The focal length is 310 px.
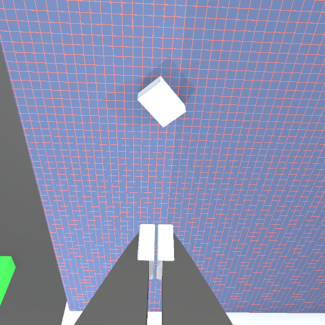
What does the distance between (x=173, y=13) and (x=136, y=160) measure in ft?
0.633

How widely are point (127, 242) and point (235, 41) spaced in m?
0.366

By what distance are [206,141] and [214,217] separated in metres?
0.149

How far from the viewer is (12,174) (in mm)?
1516

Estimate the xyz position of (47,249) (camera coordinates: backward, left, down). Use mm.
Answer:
(-1877, 707, 533)

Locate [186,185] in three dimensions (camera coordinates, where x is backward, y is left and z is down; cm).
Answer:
(-45.9, -3.6, 3.5)

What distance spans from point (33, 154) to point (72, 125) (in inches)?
2.99

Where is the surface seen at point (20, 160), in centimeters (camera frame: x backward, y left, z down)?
(-146.2, 67.8, -1.1)

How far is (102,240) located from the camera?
53.0 centimetres

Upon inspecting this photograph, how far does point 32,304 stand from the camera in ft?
7.429

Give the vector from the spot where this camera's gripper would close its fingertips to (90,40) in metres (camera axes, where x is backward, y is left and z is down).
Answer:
(-0.206, 0.075, -0.159)

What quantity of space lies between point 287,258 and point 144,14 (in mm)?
490

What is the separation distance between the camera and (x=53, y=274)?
6.690 feet

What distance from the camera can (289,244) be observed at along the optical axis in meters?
0.548

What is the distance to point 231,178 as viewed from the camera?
45.3 cm

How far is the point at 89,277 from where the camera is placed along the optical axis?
59.8 cm

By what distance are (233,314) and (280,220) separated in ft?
1.003

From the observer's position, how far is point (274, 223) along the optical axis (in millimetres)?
514

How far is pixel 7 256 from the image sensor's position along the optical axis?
6.247ft
